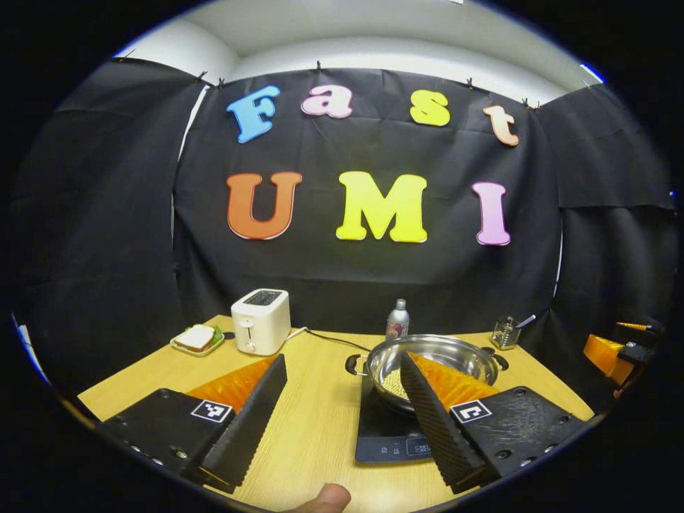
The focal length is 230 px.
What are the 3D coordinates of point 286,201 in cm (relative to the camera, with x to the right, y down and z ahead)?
(-21.5, -24.0, 83.4)

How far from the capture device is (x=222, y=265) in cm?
83.5

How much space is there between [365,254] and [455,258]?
1.157 ft

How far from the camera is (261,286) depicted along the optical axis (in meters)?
0.845

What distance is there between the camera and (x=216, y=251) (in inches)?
32.81

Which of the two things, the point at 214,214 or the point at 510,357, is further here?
the point at 214,214

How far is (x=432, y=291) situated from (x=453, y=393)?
80.2cm

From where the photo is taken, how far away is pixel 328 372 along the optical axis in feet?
1.609

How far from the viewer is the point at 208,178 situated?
0.826 m

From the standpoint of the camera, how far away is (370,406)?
0.325 m

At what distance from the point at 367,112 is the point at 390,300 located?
2.971 ft

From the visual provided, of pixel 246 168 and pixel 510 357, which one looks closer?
pixel 510 357

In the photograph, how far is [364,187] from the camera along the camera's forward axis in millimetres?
826

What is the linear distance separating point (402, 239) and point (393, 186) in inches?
9.34

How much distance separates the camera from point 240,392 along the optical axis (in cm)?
8.5

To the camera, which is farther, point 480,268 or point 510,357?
point 480,268

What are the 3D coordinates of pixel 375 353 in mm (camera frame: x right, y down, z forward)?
(62, 206, 389)
